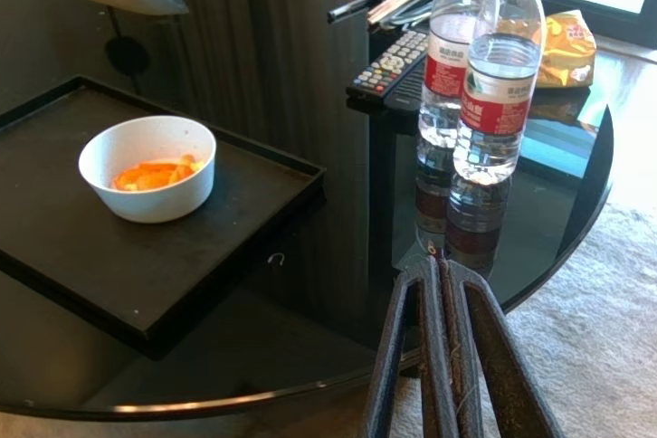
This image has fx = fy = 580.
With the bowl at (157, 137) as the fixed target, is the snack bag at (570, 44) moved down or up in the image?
Down
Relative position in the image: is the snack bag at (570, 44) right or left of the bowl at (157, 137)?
Right
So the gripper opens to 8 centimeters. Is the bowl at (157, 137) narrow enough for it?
No
